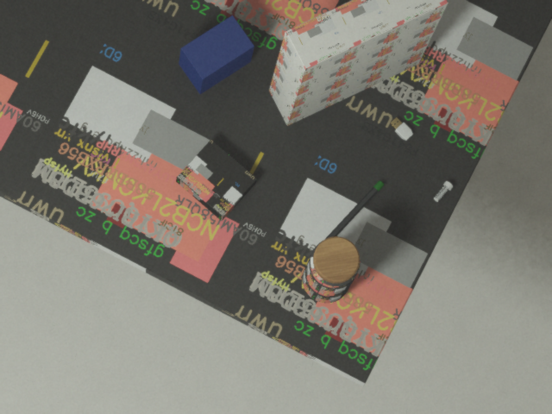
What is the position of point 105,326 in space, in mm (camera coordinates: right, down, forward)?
(-280, 196, 3891)

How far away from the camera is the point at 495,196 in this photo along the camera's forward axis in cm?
399.1

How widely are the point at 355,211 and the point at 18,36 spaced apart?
514 millimetres

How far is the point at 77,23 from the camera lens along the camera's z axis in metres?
3.209

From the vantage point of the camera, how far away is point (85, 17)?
3.212 m

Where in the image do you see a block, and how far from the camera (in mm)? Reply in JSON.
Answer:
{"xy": [216, 54], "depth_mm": 3136}

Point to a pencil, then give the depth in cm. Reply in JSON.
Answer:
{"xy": [356, 210], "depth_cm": 317.2}

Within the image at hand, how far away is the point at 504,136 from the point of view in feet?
13.175

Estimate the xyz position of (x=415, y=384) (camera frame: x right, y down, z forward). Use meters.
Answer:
(0.230, 0.293, 3.909)

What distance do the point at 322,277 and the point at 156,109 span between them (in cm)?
35.6

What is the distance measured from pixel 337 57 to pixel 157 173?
35.0cm

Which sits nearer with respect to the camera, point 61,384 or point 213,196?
point 213,196

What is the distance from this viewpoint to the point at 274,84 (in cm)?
315.5

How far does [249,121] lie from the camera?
10.491 ft

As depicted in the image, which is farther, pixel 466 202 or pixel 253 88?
pixel 466 202

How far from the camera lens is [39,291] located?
389.5 cm

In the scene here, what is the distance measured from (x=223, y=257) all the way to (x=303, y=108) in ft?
0.738

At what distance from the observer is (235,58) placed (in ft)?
10.295
